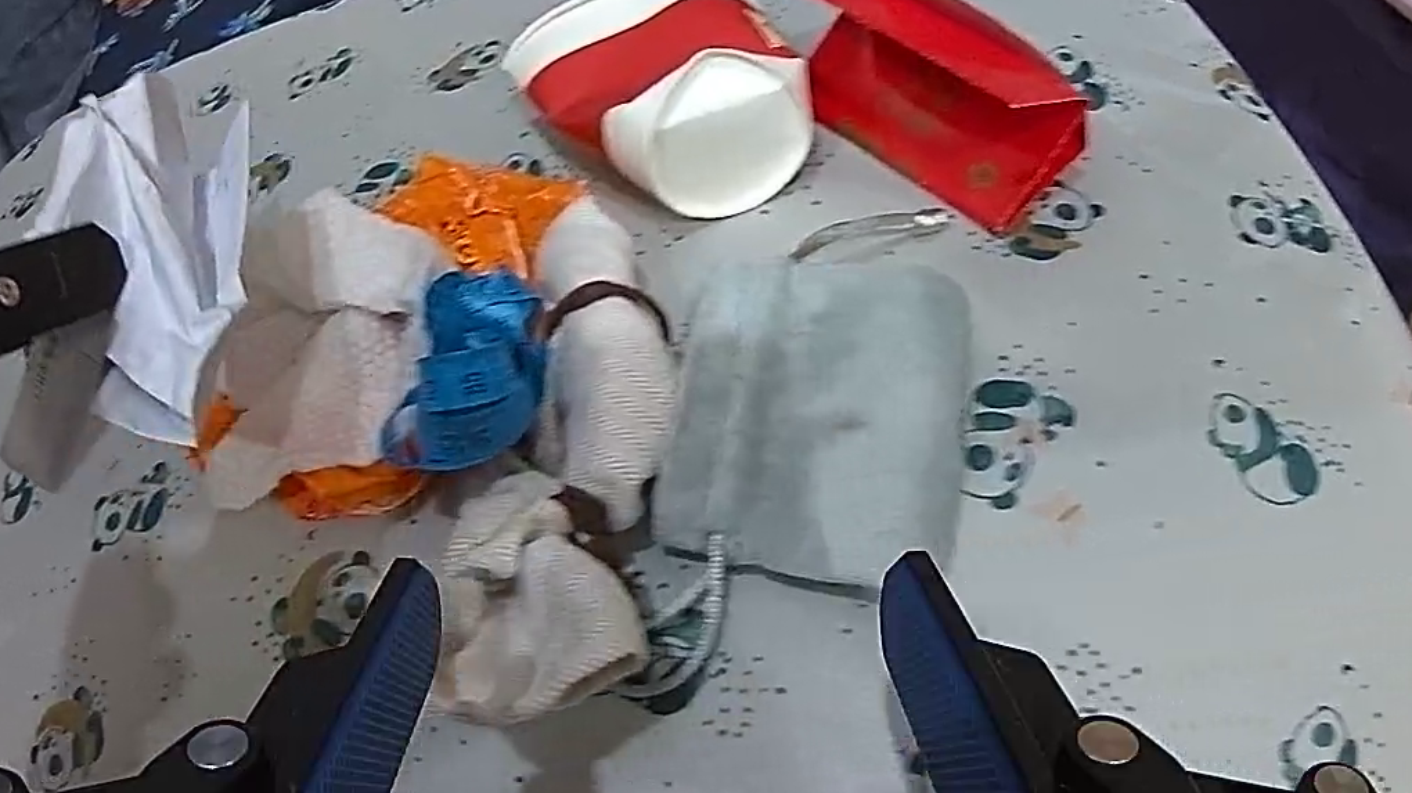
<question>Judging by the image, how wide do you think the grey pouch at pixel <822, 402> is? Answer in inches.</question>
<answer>2.4 in</answer>
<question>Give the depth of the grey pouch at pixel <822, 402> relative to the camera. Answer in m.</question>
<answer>0.182 m</answer>
